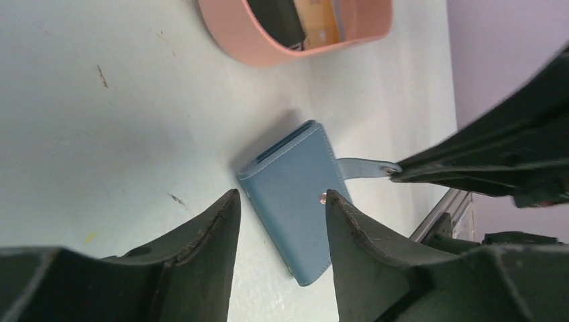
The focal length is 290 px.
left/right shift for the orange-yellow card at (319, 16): 2.9 cm right.
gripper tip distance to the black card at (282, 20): 13.0 cm.
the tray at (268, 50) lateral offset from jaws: 0.8 cm left.
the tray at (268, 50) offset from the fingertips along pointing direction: 6.9 cm.
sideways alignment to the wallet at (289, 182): 0.4 cm right.
